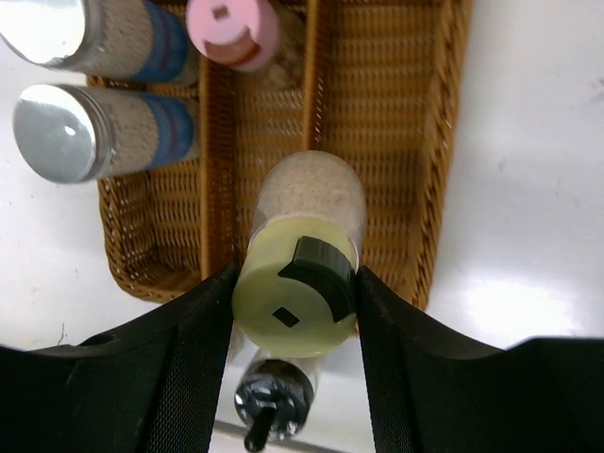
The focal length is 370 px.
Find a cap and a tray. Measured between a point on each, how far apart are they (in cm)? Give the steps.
Cap: pixel (59, 126), depth ≈ 21.0 cm
Tray: pixel (376, 103), depth ≈ 31.0 cm
Difference across the image ≈ 20.4 cm
Depth difference = 31.0 − 21.0 = 10.0 cm
Straight-line distance = √(difference across the image² + depth difference²) = √(20.4² + 10.0²) = 22.7 cm
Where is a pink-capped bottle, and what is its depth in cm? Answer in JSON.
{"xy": [246, 35], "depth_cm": 21.6}
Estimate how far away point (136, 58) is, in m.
0.243
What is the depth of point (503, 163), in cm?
30.7
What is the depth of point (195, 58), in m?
0.308
